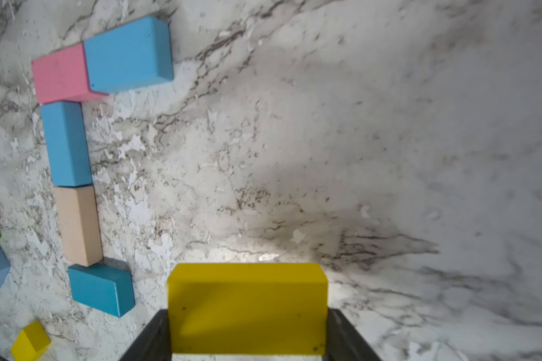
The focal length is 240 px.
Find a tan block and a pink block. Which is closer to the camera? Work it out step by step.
Tan block: at (77, 225), depth ~ 18.3 cm
Pink block: at (60, 73), depth ~ 16.0 cm
Depths: 16.0 < 18.3
Closer: pink block
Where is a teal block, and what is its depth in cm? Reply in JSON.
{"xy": [101, 288], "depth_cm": 18.3}
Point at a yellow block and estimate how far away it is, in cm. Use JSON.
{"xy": [247, 292], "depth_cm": 8.5}
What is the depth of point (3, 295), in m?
0.30
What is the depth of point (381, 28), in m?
0.10
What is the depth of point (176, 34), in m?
0.14
